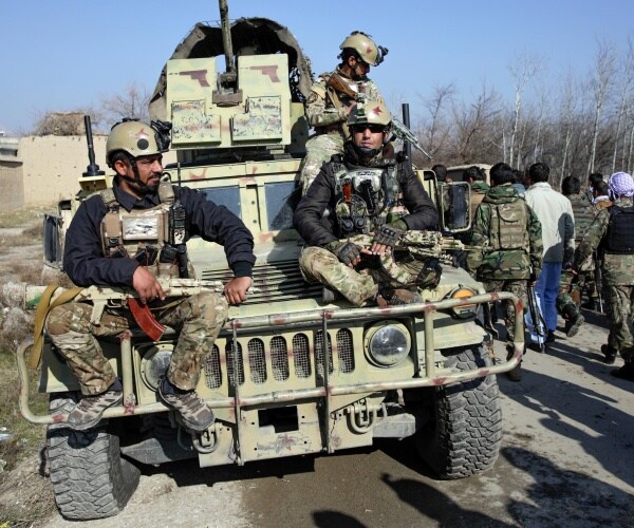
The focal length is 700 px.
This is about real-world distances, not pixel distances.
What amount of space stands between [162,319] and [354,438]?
121 centimetres

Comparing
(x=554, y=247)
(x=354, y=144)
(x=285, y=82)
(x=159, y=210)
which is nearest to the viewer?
(x=159, y=210)

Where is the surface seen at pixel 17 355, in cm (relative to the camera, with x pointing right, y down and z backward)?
(-142, 43, -329)

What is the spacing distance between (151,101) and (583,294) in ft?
20.0

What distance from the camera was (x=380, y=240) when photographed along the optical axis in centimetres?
387

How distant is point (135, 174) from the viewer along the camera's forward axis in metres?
3.48

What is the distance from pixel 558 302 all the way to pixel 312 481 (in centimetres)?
441

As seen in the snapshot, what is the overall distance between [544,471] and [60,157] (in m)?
24.9

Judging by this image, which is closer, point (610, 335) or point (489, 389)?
point (489, 389)

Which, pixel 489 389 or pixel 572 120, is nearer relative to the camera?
pixel 489 389

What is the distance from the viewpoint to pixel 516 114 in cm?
3077

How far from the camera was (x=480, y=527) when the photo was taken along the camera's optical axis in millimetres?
3479

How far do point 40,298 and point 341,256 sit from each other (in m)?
1.58

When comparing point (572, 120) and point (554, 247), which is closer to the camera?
point (554, 247)

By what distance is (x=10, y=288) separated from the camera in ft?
29.2

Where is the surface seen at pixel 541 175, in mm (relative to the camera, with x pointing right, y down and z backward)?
(2216, -871, -6867)

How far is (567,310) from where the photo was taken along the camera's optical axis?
741cm

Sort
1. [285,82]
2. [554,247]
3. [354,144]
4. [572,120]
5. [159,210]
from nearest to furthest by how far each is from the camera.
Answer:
[159,210], [354,144], [285,82], [554,247], [572,120]

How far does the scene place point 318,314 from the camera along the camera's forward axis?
10.9 ft

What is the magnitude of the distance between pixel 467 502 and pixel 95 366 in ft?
6.85

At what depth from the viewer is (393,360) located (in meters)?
3.61

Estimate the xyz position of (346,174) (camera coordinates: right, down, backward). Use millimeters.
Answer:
(181, -556, -4336)

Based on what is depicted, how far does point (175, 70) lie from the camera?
5727mm
